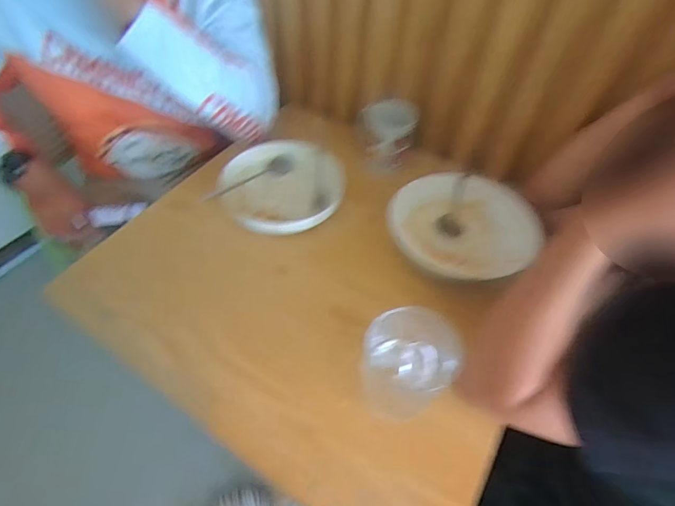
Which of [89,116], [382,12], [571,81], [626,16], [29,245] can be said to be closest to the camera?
[626,16]

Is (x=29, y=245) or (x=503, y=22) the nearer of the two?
(x=503, y=22)

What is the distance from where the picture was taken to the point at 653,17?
19.51 inches

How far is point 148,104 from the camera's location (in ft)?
2.508

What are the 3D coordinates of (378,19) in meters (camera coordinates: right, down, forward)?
(0.066, -0.384, 0.666)

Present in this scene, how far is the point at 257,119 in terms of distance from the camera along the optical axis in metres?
0.705

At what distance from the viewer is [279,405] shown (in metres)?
0.482

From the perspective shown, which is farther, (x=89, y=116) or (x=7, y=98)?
(x=89, y=116)

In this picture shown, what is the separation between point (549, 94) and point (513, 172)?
130 millimetres

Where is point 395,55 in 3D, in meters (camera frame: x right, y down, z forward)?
(0.096, -0.334, 0.688)

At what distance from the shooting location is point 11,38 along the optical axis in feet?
2.060

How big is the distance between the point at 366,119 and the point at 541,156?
28.5 cm

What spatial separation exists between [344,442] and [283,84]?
27.57 inches

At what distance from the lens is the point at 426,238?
553 millimetres

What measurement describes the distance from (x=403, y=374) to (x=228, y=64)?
54.4 centimetres

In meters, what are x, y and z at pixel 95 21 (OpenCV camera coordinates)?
(-0.419, -0.401, 0.668)

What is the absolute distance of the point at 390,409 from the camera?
475 mm

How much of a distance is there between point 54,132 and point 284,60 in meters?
0.484

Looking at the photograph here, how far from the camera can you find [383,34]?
67.6 cm

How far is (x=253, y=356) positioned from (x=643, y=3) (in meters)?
0.629

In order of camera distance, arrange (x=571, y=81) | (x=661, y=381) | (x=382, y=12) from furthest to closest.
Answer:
(x=382, y=12)
(x=571, y=81)
(x=661, y=381)

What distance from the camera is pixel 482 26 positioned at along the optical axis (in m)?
0.600
